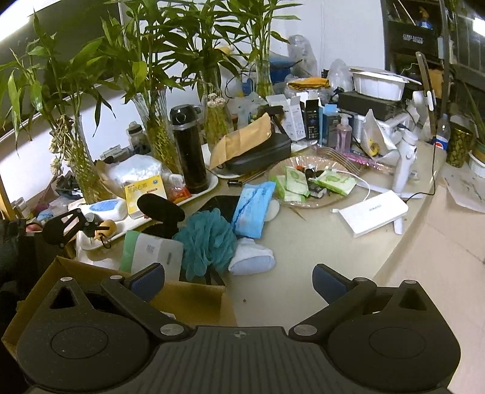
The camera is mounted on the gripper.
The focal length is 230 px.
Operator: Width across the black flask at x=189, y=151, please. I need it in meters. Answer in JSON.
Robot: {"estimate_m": 0.061}
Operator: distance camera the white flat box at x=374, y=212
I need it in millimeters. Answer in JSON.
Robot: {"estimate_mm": 432}
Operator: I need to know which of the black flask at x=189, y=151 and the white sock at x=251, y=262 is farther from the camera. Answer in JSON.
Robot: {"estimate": "black flask"}
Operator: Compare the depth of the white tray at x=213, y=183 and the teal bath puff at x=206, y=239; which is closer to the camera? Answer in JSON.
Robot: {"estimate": "teal bath puff"}
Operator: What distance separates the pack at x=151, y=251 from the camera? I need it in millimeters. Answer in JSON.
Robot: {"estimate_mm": 322}
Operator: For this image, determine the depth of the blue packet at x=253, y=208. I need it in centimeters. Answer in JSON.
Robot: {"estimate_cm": 45.8}
